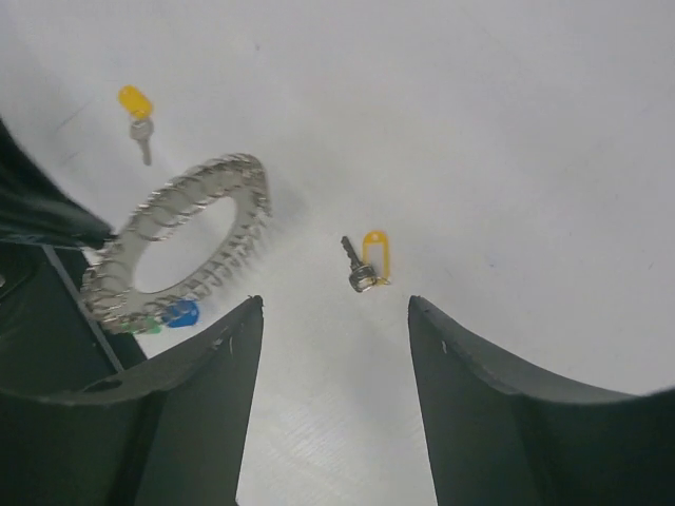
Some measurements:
[INFO] real distance point (187, 252) to point (117, 35): 0.27m
[INFO] point (187, 252) distance from lens: 0.40m
[INFO] point (284, 432) depth value: 0.36m
[INFO] point (545, 245) z-depth: 0.35m
[INFO] Euclidean point (30, 289)–point (284, 432): 0.30m
